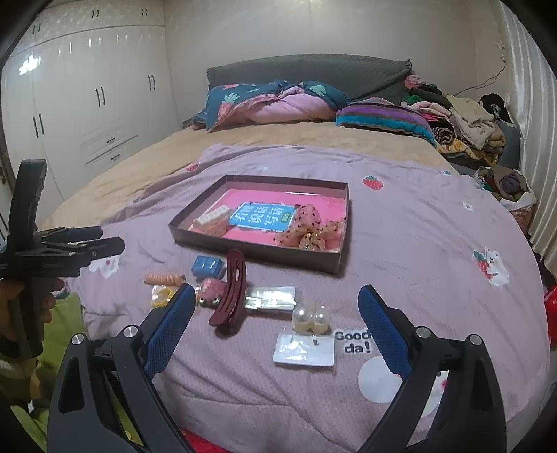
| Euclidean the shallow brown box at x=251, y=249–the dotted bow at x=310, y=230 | 0.101 m. |
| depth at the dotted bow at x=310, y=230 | 0.345 m. |
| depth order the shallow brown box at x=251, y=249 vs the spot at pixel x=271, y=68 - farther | The spot at pixel x=271, y=68. |
